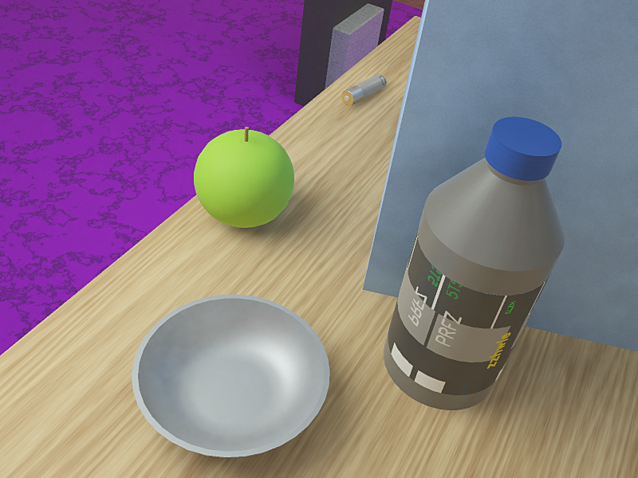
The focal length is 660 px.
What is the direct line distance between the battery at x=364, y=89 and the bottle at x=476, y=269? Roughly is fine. 34cm
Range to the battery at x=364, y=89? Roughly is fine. 60cm
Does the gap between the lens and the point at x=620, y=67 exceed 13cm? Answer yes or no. yes
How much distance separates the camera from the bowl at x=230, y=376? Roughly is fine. 37cm
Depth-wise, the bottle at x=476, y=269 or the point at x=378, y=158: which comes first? the bottle at x=476, y=269
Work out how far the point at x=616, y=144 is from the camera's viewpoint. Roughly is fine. 33cm
